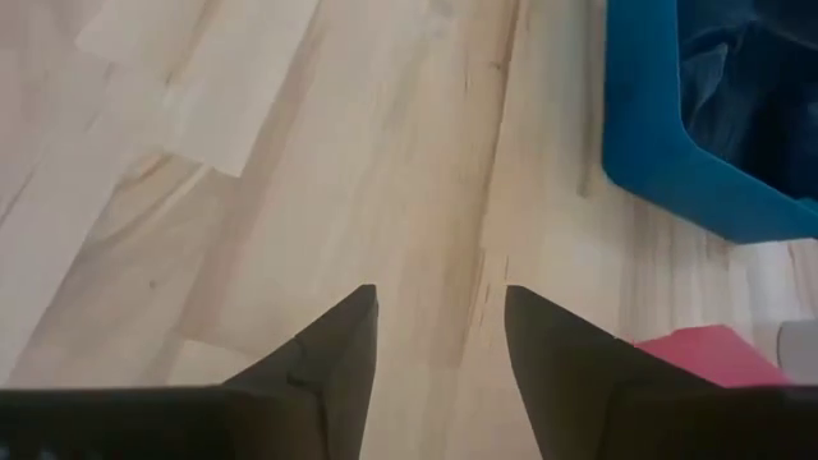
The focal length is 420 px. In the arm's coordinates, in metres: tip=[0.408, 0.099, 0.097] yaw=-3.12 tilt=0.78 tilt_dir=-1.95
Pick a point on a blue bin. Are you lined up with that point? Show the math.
Blue bin: pixel (748, 90)
Going straight down, the gripper lands at: (349, 339)
Offset right in the image ~ 0.290 m
Offset up in the image ~ 0.191 m
Image right, in the arm's axes = (cos(yaw), sin(yaw)) = (cos(-3.12), sin(-3.12)) = (-1.000, -0.022)
Image up, in the arm's axes = (-sin(yaw), cos(yaw)) = (0.022, -1.000)
Move = offset right * image right + offset up * image up = 0.290 * (-1.000, -0.022) + 0.191 * (0.022, -1.000) = (-0.286, -0.197) m
New position = tip + move = (0.408, 0.099) + (-0.286, -0.197) = (0.122, -0.098) m
Length of the move = sqrt((-0.286)**2 + (-0.197)**2) = 0.347 m
Lined up (within 0.02 m)? 0.347 >= 0.02, so no
